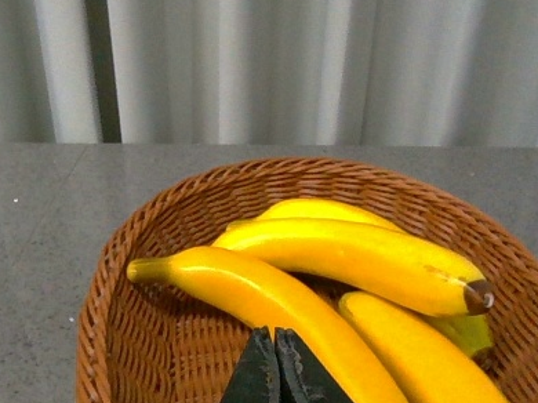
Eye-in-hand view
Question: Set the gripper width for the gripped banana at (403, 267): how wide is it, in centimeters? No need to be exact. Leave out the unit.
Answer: 4

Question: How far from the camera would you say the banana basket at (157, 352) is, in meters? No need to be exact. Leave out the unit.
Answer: 0.32

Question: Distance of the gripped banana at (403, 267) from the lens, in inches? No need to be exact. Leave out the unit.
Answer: 12

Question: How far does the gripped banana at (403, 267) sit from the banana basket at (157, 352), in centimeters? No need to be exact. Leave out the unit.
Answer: 15

